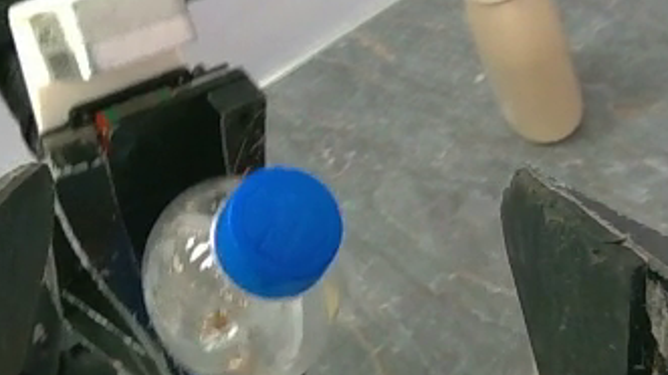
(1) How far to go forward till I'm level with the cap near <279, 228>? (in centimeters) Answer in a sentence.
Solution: Along where the gripper points, the separation between its tips and the cap near <279, 228> is 1.3 cm.
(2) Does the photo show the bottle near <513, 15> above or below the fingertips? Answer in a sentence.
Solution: In the photo, the bottle near <513, 15> is above the fingertips.
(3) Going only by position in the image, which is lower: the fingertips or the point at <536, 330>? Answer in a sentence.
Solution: The point at <536, 330> is lower in the image.
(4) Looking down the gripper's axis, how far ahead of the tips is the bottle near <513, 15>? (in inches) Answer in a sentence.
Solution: The fingertips would draw level with the bottle near <513, 15> after a forward move of 11.6 in.
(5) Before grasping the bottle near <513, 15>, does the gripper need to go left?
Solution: no
